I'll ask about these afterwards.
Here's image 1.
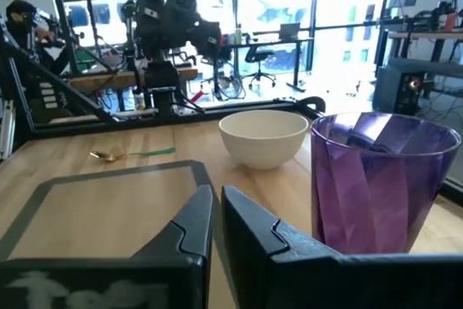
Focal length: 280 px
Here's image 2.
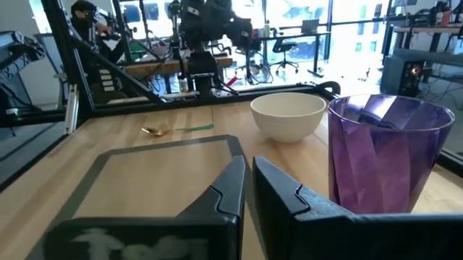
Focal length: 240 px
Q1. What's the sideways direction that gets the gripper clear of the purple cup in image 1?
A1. left

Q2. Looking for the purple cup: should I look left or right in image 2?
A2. right

